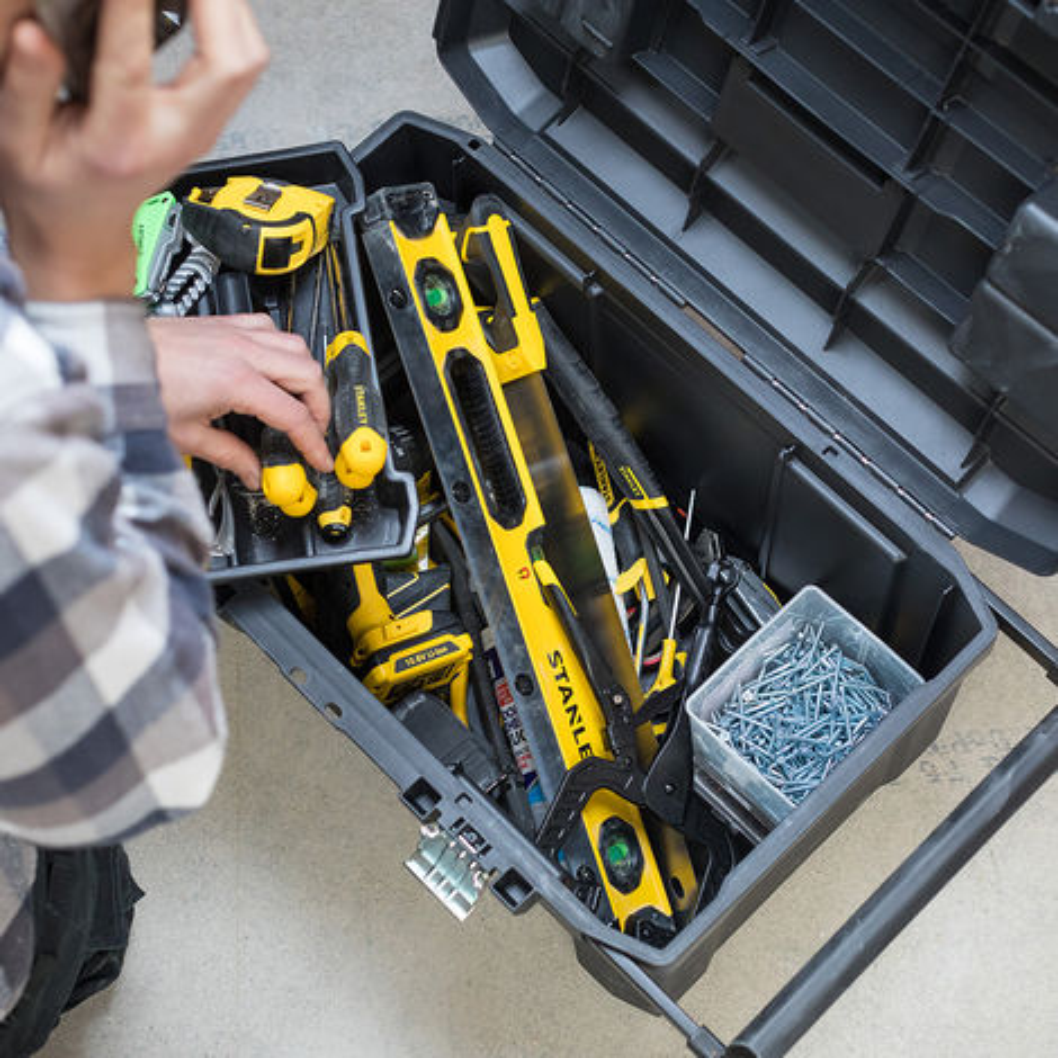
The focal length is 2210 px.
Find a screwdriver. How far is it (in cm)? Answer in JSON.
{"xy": [352, 395], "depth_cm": 148.6}
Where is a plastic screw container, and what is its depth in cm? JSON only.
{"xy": [743, 667], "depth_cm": 152.0}
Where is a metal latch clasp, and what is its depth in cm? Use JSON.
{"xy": [449, 870], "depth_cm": 142.9}
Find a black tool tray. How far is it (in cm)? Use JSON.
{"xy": [390, 482], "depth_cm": 148.2}
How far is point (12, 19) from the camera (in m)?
0.936
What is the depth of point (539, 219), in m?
1.575
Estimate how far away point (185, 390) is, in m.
1.295
